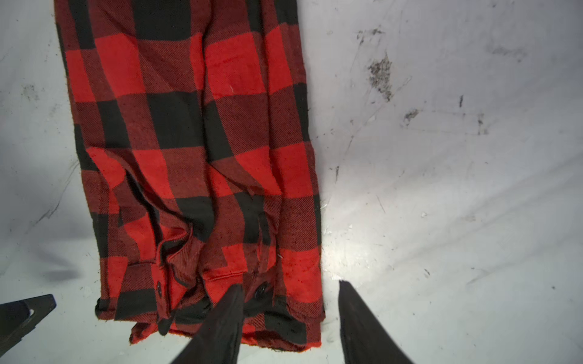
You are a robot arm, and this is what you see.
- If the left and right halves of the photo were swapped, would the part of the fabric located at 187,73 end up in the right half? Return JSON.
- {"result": "yes"}
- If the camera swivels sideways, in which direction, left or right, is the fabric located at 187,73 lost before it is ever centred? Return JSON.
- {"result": "right"}
